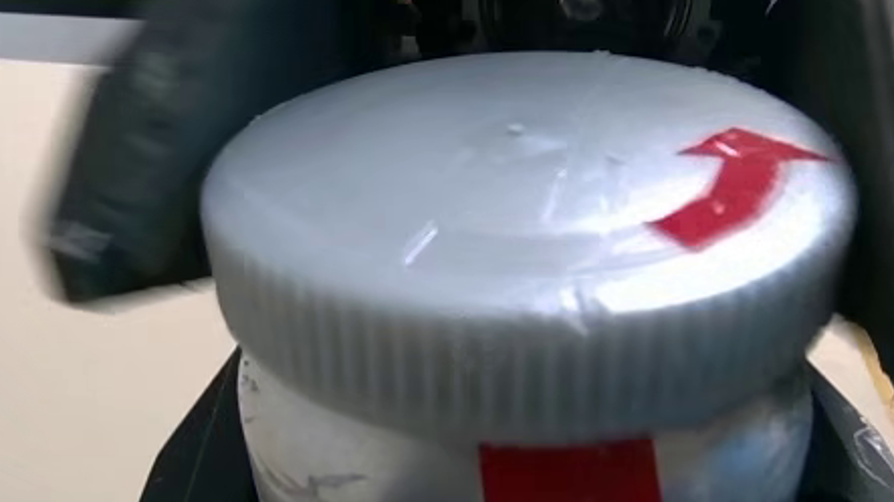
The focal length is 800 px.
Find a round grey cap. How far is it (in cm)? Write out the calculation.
Pixel: (499, 246)
Opposite edges: (208, 247), (844, 247)
Span in the image = 844 − 208 = 636 px
True span ≈ 5.4 cm
Depth = focal length × true span ÷ span in the image = 800 × 5.4 ÷ 636 = 6.8 cm
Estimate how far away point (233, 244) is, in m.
0.068
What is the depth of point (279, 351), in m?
0.066
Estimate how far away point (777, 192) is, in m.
0.067
